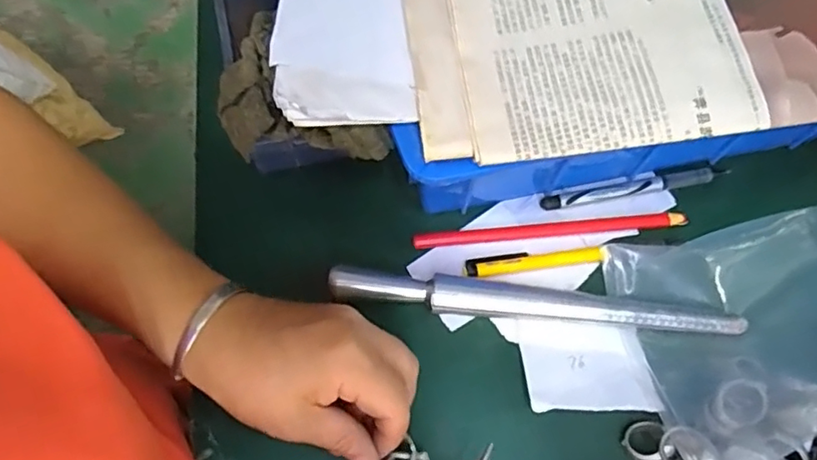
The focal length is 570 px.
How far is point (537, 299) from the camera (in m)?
0.325
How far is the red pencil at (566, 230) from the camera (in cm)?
35.7
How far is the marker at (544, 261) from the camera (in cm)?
35.0
